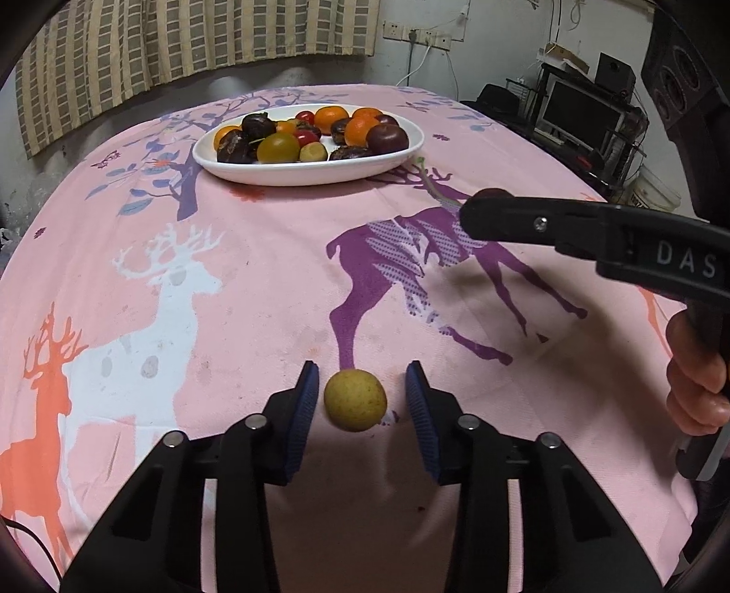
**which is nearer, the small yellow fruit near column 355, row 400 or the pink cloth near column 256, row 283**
the small yellow fruit

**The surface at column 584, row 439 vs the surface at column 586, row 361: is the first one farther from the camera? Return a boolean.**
false

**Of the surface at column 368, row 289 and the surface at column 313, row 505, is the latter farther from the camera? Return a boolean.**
false

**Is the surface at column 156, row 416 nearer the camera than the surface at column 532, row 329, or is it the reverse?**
the surface at column 156, row 416

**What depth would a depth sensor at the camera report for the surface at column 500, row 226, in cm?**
9.9 centimetres

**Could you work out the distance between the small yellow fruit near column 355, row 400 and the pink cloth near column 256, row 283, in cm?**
9.4 centimetres

